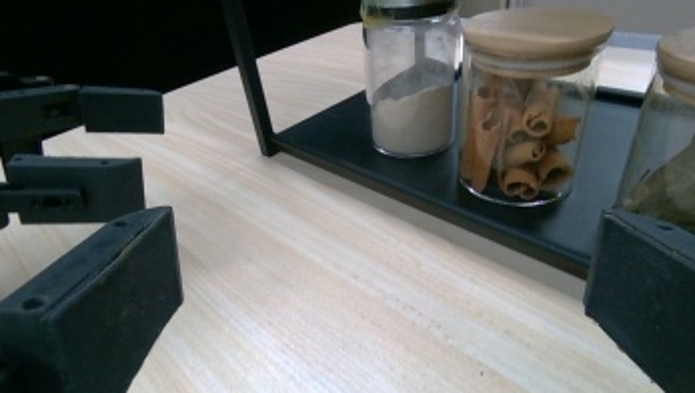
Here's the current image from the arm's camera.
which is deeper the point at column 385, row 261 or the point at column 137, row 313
the point at column 385, row 261

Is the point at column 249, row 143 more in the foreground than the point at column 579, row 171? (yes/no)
no

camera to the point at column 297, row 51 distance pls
59.4 cm

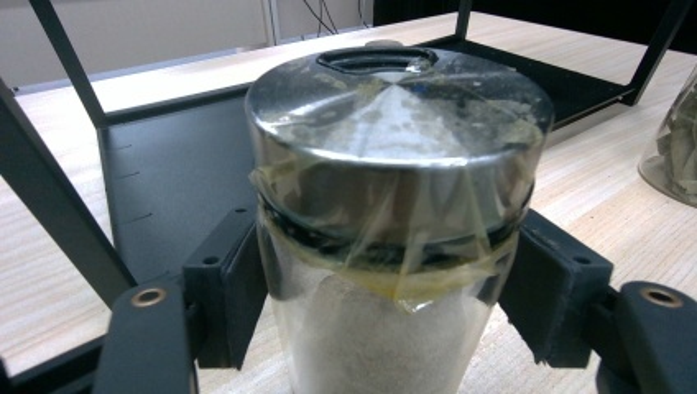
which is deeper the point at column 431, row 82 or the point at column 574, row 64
the point at column 574, row 64

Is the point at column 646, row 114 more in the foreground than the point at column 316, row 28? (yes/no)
yes

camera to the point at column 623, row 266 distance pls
18.0 cm

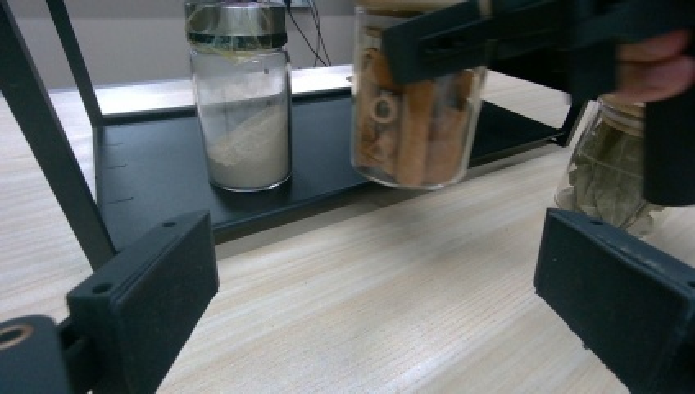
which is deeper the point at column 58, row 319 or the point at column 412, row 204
the point at column 412, row 204

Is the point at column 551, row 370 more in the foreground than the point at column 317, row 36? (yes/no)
yes

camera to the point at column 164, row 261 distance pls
7.0 cm

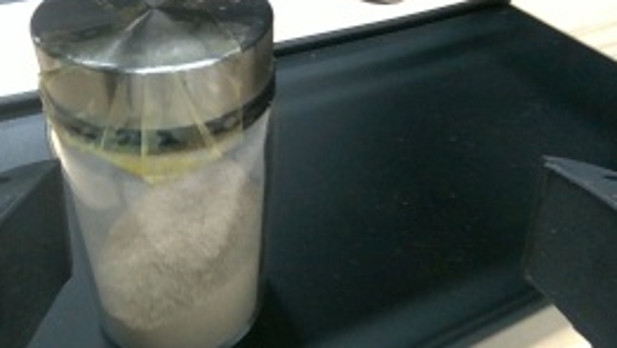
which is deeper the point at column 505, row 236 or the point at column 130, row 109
the point at column 505, row 236

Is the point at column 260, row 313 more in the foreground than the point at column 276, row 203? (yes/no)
yes

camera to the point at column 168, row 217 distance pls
14.8 cm

